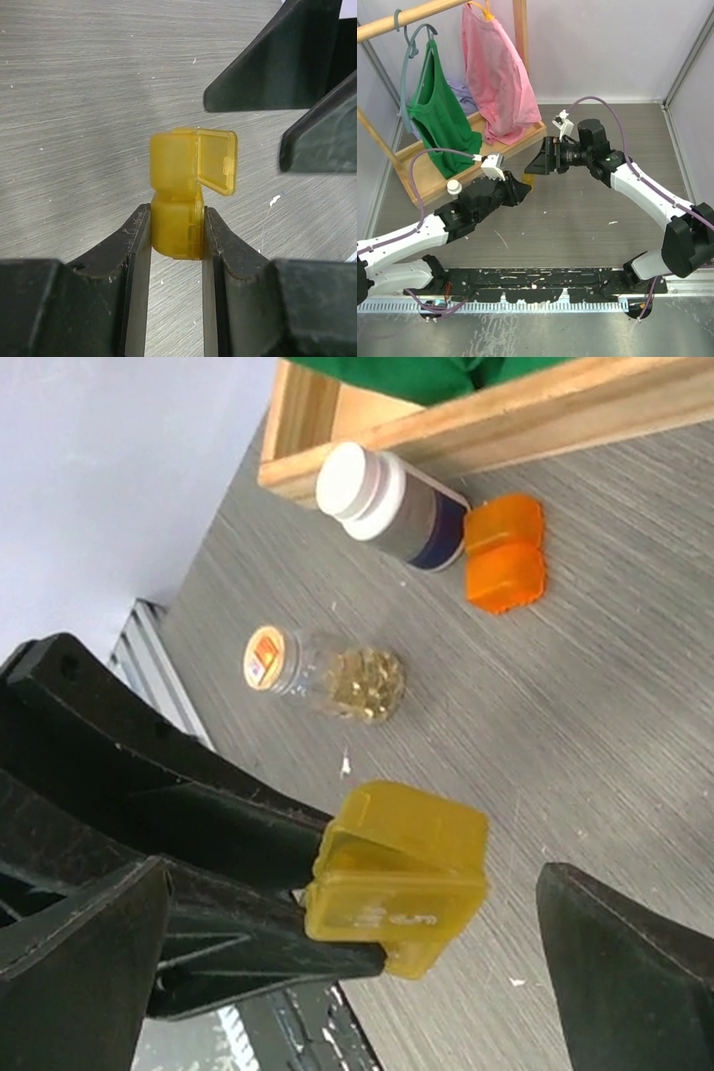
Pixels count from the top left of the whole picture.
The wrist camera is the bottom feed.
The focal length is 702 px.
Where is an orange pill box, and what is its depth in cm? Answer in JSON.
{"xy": [506, 553], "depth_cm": 37.5}
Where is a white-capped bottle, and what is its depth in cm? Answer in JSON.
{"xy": [389, 500], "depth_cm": 37.9}
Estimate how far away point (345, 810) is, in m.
0.170
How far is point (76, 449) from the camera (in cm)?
62.6
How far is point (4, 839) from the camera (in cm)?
16.5
